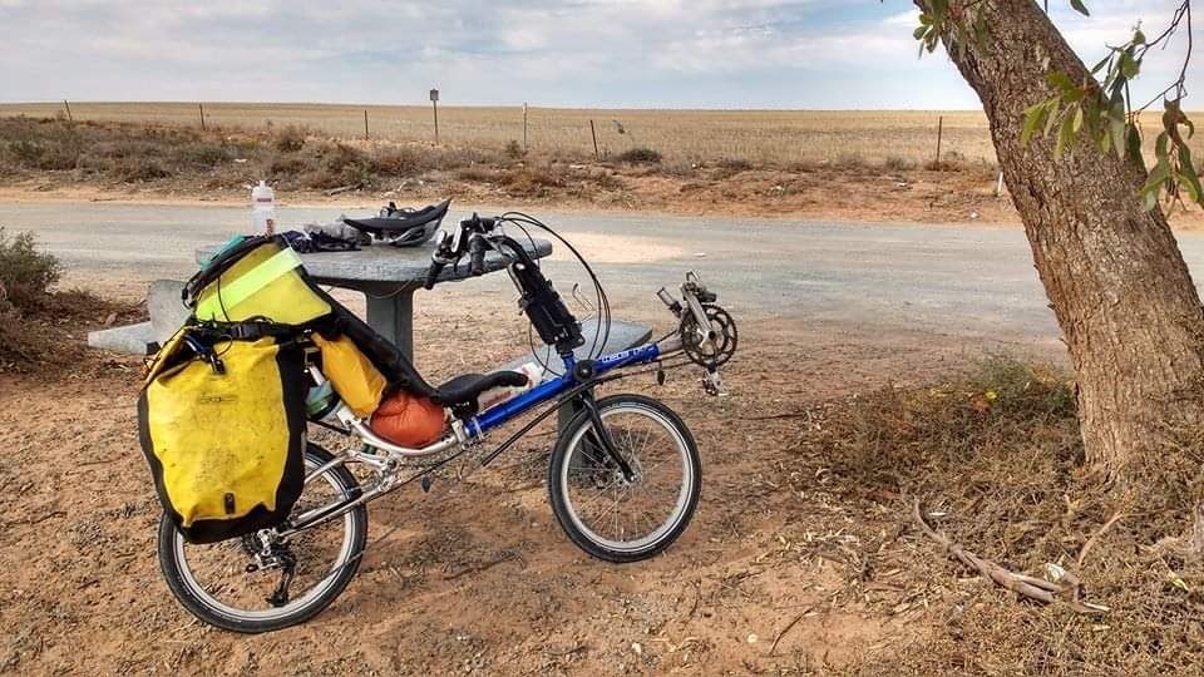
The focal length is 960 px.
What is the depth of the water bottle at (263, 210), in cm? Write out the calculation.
Edge pixels: (261, 179), (265, 234)
True span ≈ 24.8 cm
Span in pixels = √((265 - 261)² + (234 - 179)²) = 55 px
Depth = focal length × true span / span in pixels = 960 × 24.8 / 55 = 432.9 cm
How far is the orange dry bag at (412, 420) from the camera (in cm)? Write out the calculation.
Edge pixels: (368, 420), (447, 420)
True span ≈ 26.9 cm
Span in pixels = 447 - 368 = 79 px
Depth = focal length × true span / span in pixels = 960 × 26.9 / 79 = 326.9 cm
